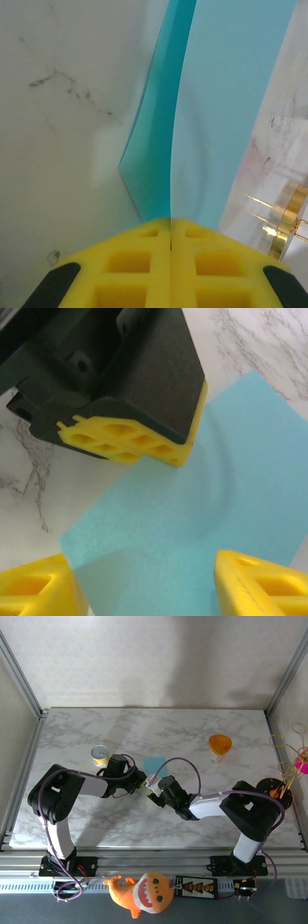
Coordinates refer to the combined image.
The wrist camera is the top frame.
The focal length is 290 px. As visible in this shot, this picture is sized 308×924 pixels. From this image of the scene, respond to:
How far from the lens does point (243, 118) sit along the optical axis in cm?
15.3

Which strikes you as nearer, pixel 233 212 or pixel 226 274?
pixel 226 274

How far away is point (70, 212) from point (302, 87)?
0.244 meters

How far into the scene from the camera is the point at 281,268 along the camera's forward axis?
0.061 meters

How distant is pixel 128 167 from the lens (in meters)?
0.090

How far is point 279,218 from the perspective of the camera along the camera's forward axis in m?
0.460

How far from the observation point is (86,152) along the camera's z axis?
74mm

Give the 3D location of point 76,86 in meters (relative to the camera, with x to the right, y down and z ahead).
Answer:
(-0.017, -0.015, 0.064)

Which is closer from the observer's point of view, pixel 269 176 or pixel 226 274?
pixel 226 274

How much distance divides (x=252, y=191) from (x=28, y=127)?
21.1 centimetres

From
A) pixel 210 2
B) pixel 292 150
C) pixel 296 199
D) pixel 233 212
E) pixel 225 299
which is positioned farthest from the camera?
pixel 296 199

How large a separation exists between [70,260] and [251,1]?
11.5cm

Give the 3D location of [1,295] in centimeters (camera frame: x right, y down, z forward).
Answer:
(-3.6, 3.3, 7.0)

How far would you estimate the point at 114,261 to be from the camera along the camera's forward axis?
0.071m

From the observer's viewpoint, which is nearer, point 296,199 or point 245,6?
point 245,6

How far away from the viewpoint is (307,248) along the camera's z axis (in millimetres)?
630

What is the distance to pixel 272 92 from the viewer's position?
181 mm

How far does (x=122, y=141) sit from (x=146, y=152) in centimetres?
1.3

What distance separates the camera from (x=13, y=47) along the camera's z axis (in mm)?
51

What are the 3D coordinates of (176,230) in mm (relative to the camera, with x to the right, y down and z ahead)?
(6, 21, 80)

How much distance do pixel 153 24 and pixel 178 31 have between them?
12mm

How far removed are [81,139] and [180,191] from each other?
0.063 m

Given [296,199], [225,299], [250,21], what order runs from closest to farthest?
[225,299] < [250,21] < [296,199]
